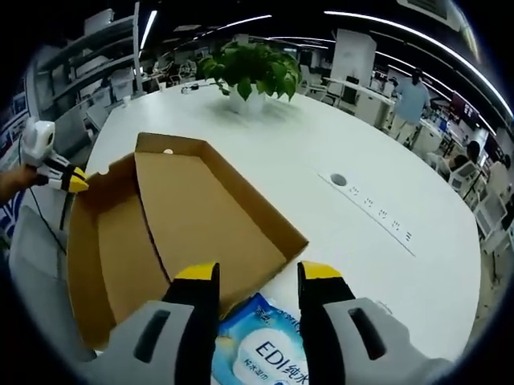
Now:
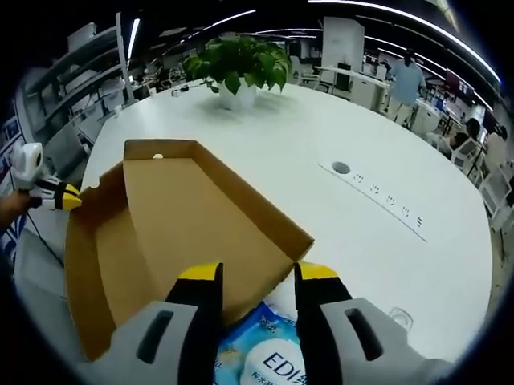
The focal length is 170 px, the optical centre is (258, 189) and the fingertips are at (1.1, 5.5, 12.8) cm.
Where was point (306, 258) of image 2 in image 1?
[302, 257]
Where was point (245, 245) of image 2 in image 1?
[246, 242]
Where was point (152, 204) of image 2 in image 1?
[163, 196]
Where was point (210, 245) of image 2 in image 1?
[213, 243]
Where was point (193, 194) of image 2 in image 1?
[201, 191]
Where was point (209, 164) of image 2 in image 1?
[217, 164]
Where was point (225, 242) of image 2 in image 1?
[227, 240]
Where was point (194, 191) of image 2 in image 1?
[202, 188]
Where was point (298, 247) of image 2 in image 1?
[293, 248]
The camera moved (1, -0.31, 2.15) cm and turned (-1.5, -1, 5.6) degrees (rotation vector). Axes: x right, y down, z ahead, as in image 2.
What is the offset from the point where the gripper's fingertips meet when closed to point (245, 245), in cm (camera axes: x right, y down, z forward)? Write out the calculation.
In image 1: (246, 242)
Lens distortion: small
Without the rotation = (246, 242) rotated by (1.5, 1, -5.6) degrees = (254, 238)
Shift in x = 254 - 245 = 9 px, too small to triangulate
Depth by eye ≈ 18.9 cm
Right of the camera ≈ -1.5 cm
Down from the camera ≈ 6.6 cm
Offset = (right, down, depth) - fingertips = (-1.5, 6.6, 18.9) - (1.1, 5.5, 12.8) = (-2.6, 1.1, 6.1) cm
Would the fingertips close on that exact spot? no
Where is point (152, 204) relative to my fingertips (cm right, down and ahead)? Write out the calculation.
In image 1: (163, 196)
Lens distortion: too large to triangulate
Depth by eye ≈ 18.1 cm
Right of the camera ≈ -13.2 cm
Down from the camera ≈ 1.8 cm
Offset = (right, down, depth) - fingertips = (-13.2, 1.8, 18.1) - (1.1, 5.5, 12.8) = (-14.3, -3.7, 5.3) cm
Would the fingertips close on that exact spot? no
